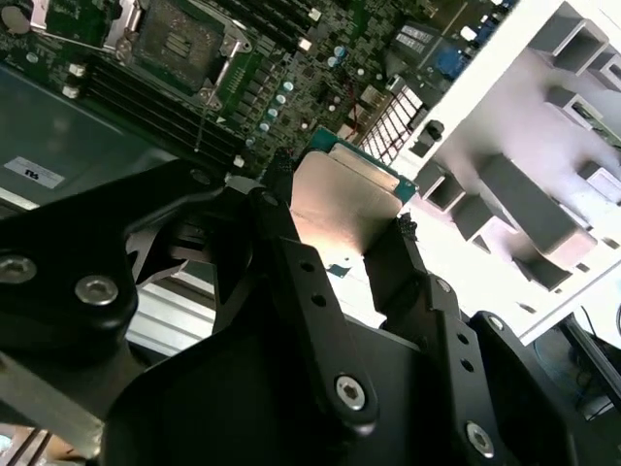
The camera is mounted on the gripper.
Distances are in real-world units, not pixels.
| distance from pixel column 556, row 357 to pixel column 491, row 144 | 1826 millimetres. |
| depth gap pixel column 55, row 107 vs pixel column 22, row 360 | 264 millimetres. |
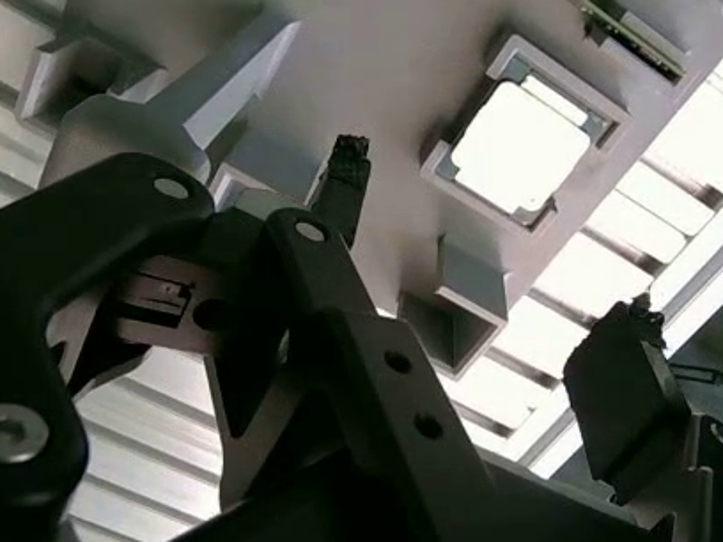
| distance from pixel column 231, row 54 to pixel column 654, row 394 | 156 millimetres. |
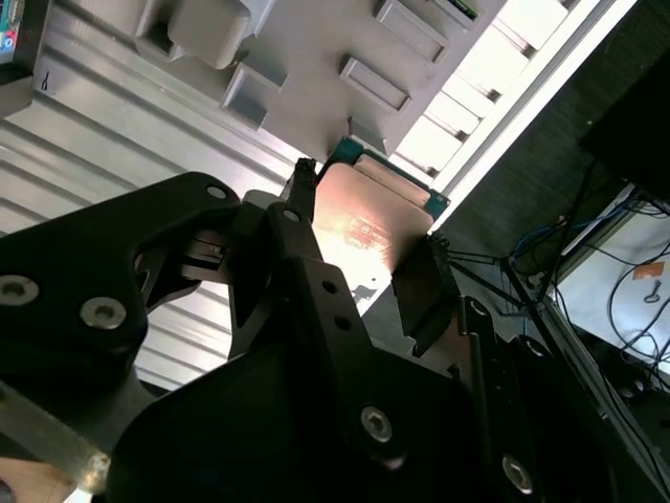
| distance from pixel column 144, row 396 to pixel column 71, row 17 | 356 millimetres. |
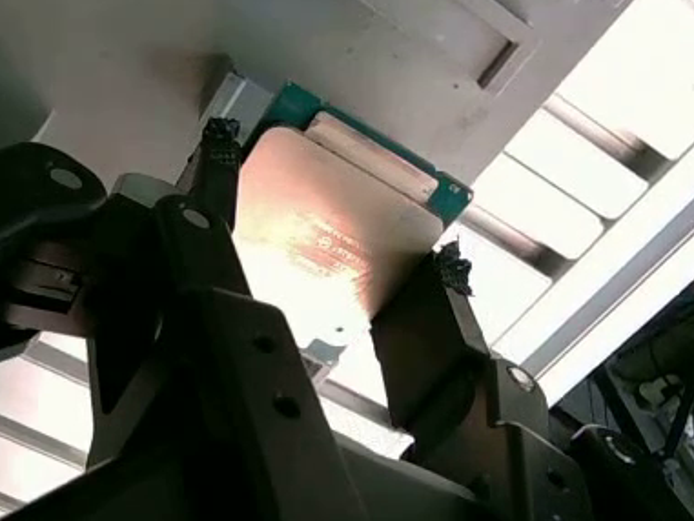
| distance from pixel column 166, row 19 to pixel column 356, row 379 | 134 millimetres. |
